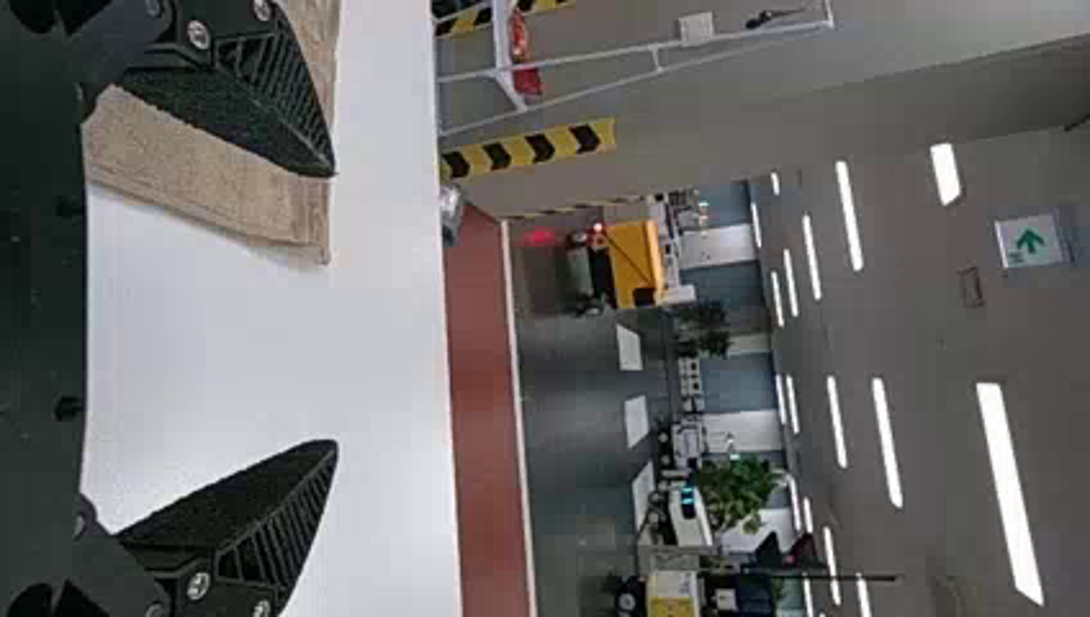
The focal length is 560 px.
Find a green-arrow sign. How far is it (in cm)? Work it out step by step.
Location: (1029, 240)
Edges: (1027, 216), (1034, 267)
Size in pixels = sqrt((1034 - 1027)^2 + (267 - 216)^2) = 51 px
Actual size ≈ 23.6 cm
Distance from the camera = focal length * actual size / size in pixels = 560 * 23.6 / 51 = 259.1 cm
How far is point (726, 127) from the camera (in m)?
2.175
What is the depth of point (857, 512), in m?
7.385
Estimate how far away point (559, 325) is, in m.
4.289
